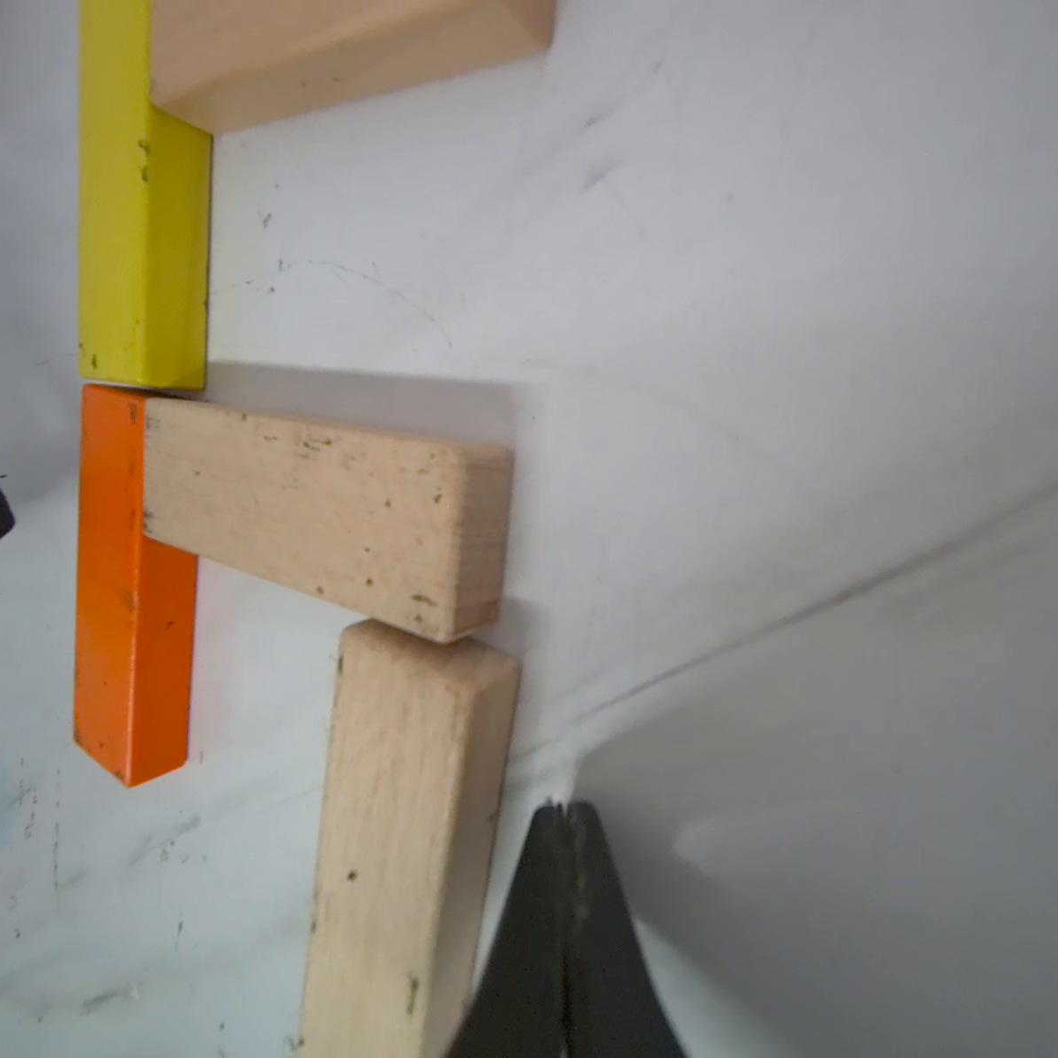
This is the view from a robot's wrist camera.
Operator: The bare beige plank located at [360, 516]: how wide? Tell me briefly.
Robot: Close to 0.028 m.
Operator: Looking at this photo, what's the depth of the bare beige plank located at [360, 516]? Tell me briefly.
Robot: 0.096 m, roughly.
Operator: How far into the scene is the plain beige plank located at [248, 60], counting from the camera? Tell me briefly.
Robot: Depth: 0.104 m.
